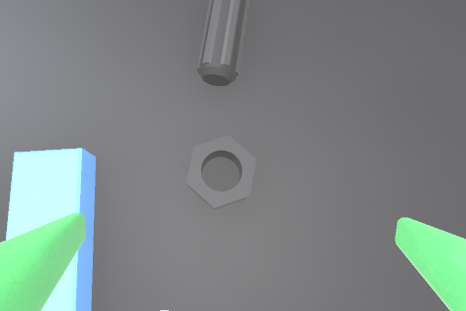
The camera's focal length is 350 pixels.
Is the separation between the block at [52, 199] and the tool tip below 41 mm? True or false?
False
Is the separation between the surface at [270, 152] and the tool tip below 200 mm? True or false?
True
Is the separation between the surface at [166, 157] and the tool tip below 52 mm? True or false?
False
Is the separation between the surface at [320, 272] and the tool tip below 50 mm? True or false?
False
